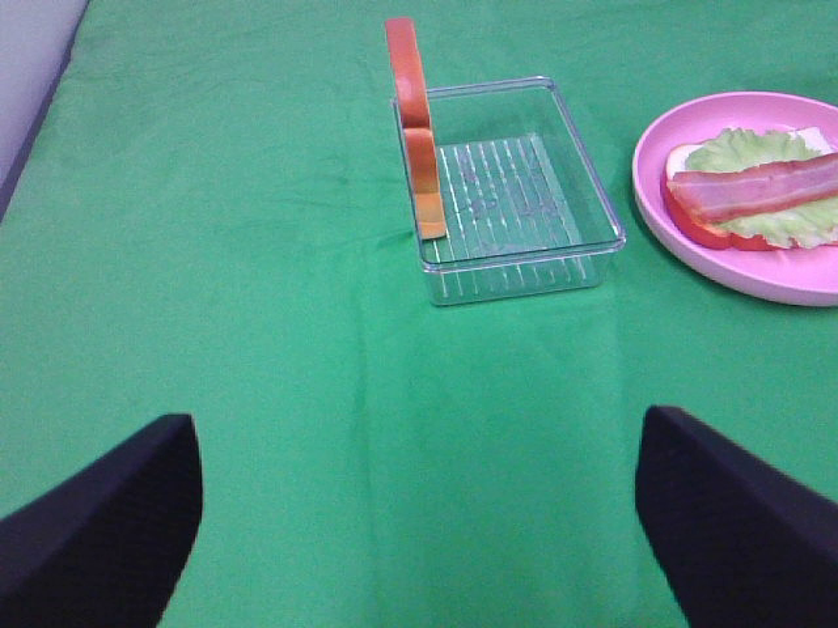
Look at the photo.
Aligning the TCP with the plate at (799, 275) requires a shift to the right.
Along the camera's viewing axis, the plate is 441 mm out.
